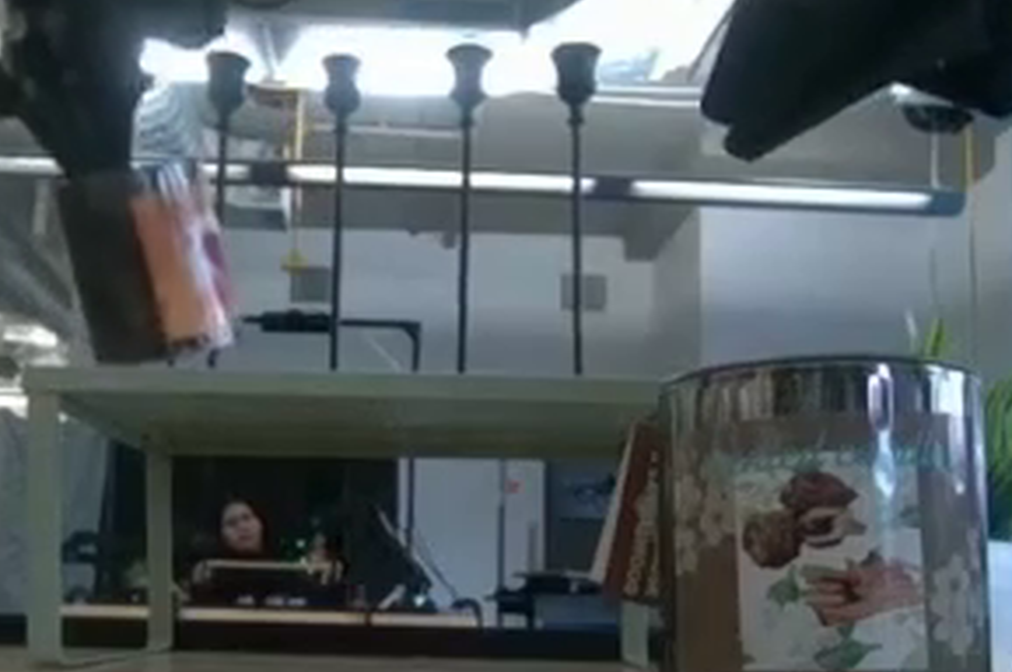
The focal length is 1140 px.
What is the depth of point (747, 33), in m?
0.316
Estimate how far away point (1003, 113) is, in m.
0.377
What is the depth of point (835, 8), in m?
0.304
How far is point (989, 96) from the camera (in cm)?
38.3
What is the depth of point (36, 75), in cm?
57.4
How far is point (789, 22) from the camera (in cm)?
30.8
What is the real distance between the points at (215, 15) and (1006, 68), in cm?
37.8
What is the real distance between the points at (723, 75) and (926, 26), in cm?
6.2
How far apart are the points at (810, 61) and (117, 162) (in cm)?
35.5
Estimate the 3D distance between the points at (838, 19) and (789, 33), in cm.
1.3
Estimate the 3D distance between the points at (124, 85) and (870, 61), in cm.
35.8
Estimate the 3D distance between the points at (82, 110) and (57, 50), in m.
0.062
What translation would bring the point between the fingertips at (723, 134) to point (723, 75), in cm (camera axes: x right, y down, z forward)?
-0.4, -1.3, -1.3
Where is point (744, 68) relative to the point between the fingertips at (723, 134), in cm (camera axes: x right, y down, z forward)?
0.1, -1.3, -1.7
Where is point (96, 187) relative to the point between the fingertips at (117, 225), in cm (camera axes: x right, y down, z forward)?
-0.6, -1.5, -1.8
